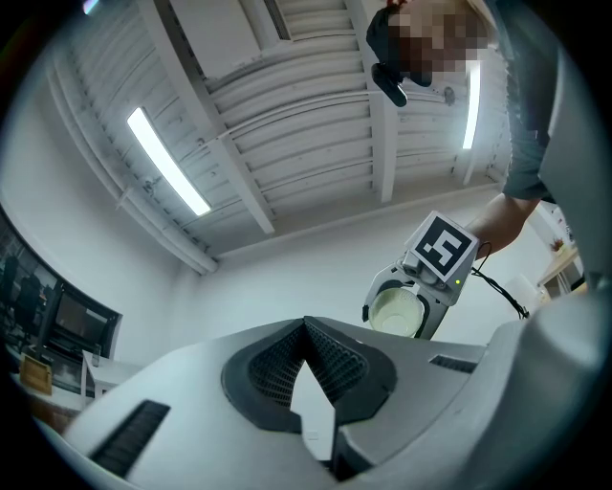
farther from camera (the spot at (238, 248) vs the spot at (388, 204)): spot at (238, 248)
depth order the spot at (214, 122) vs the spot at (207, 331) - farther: spot at (207, 331)
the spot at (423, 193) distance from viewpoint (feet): 5.3
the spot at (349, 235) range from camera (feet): 5.7
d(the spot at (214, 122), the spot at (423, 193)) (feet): 8.4
